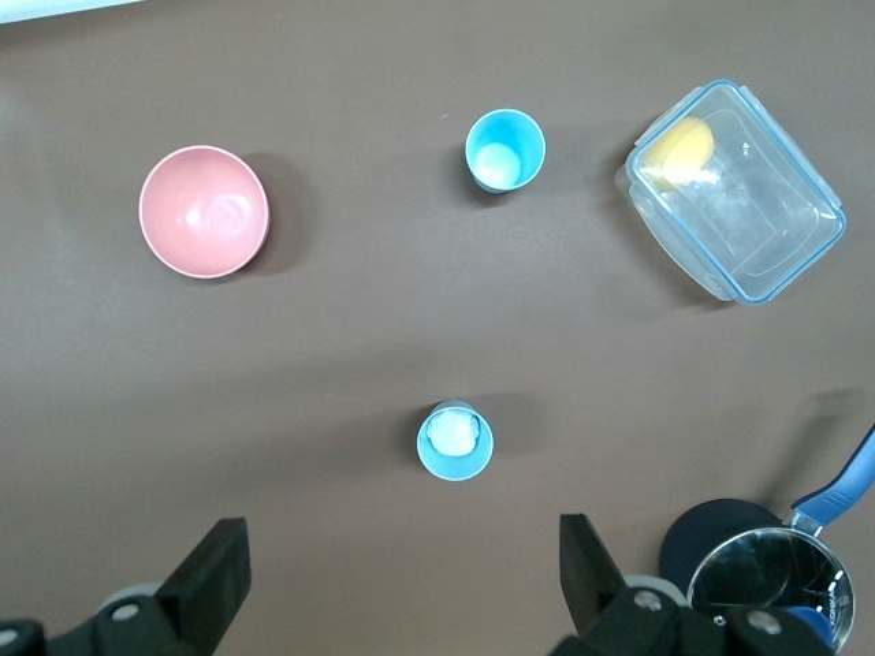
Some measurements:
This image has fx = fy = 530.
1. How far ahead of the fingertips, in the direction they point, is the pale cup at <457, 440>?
40.8 cm
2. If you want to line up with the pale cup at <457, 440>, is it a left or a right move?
right
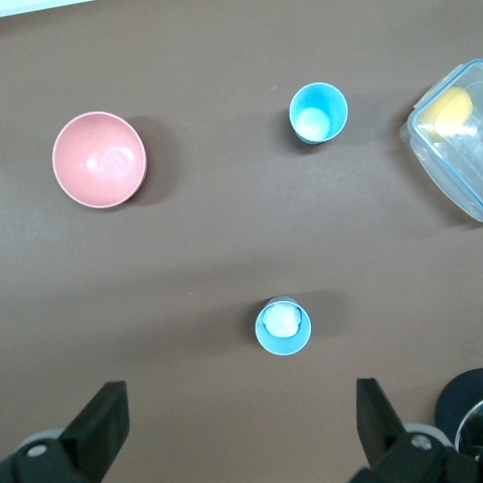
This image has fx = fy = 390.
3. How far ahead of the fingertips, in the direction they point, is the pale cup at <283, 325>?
41.0 cm
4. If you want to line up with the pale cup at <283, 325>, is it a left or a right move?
right
